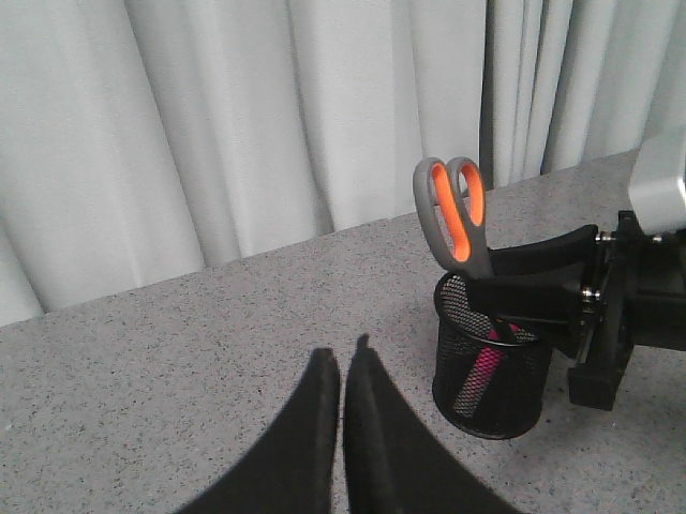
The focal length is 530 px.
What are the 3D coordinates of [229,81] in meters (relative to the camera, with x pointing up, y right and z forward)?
(0.138, -0.102, 0.476)

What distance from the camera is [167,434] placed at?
0.396m

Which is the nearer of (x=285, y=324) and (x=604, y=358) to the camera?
(x=604, y=358)

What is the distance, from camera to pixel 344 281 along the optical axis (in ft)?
1.788

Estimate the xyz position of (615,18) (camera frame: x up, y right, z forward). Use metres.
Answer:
(0.269, 0.337, 0.661)

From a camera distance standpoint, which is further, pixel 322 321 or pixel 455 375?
pixel 322 321

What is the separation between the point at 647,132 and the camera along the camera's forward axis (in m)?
0.795

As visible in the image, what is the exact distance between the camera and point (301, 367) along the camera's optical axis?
0.447 m

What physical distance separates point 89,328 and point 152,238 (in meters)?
0.100

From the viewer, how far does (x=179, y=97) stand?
1.617 feet

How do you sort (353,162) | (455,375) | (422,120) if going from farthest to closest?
(422,120), (353,162), (455,375)

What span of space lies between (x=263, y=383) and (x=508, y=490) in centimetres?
19.9

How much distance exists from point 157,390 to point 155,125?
0.228 metres

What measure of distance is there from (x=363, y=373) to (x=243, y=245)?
19.69 inches

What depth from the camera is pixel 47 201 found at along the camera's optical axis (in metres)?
0.489

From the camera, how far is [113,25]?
41.4cm

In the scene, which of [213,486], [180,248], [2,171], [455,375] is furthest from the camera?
[180,248]

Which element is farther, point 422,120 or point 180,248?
point 422,120

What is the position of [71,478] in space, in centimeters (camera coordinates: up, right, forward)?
(-16.7, -18.8, 36.8)

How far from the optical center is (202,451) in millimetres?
383

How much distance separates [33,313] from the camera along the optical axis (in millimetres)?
518

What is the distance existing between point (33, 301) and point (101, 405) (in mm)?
161

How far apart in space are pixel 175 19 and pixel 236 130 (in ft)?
0.346
